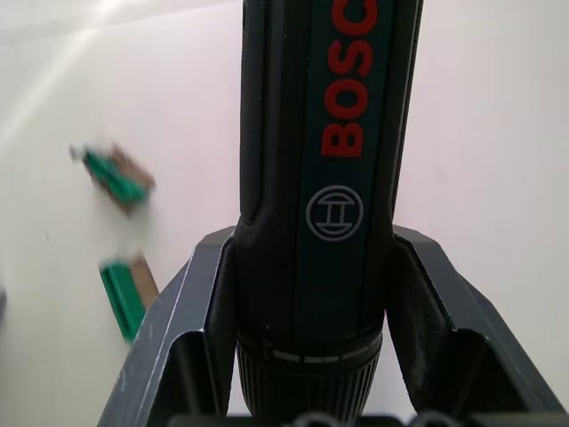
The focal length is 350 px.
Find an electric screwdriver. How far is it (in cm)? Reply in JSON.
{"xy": [326, 66], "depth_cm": 6.0}
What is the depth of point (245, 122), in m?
0.07
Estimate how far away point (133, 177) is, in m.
0.20
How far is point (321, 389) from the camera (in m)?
0.08
